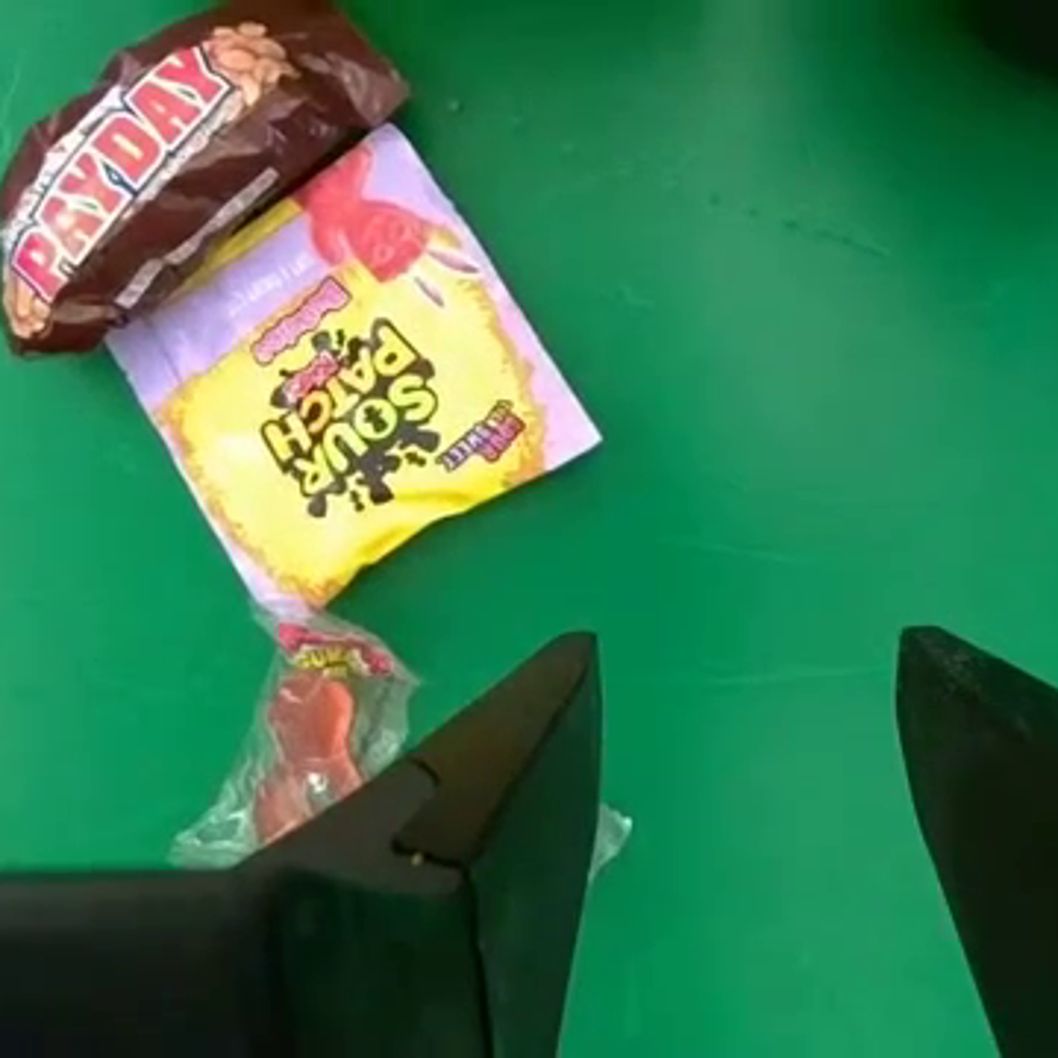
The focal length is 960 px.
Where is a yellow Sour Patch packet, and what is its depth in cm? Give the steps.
Position in the image: (357, 401)
Endpoints: (185, 479), (498, 280)
Apparent size = sqrt((498 - 185)^2 + (479 - 280)^2) = 371 px
Physical size ≈ 8.0 cm
Depth = focal length * physical size / apparent size = 960 * 8.0 / 371 = 20.7 cm
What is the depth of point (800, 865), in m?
0.215
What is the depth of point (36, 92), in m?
0.205
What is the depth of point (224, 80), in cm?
18.5
